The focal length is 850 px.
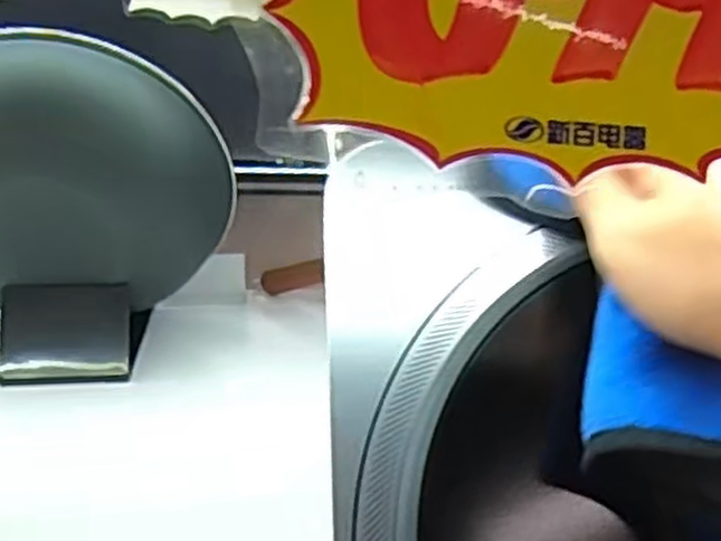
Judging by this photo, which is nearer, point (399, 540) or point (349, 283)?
point (399, 540)

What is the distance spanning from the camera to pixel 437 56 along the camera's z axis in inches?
9.33

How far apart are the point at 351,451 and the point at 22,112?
598mm

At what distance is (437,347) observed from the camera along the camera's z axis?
324 millimetres

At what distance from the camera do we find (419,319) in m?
0.329

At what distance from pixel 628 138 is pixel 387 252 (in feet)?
0.405

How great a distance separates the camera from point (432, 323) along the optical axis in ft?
1.076

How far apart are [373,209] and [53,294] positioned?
61.8 cm

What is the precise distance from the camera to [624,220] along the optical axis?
0.941 ft

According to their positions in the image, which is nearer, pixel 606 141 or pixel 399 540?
pixel 606 141

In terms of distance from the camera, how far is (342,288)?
33.3 centimetres

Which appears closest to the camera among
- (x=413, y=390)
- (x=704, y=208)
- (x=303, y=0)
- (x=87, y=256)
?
(x=303, y=0)

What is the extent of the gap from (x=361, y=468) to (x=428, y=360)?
4.8 centimetres

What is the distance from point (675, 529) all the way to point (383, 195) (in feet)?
0.554

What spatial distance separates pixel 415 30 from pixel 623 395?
0.451 ft

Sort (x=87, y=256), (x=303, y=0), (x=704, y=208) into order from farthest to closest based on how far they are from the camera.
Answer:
(x=87, y=256), (x=704, y=208), (x=303, y=0)

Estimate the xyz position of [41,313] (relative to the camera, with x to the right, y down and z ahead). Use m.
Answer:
(-0.313, 0.044, 0.874)

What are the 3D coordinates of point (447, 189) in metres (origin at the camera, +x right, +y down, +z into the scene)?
(0.036, -0.033, 0.351)

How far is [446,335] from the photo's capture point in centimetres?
32.5

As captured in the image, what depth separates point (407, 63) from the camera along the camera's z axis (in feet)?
0.776

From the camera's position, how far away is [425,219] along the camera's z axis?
1.136 ft

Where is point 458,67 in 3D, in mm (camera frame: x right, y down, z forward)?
(28, -56, 238)

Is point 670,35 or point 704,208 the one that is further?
point 704,208
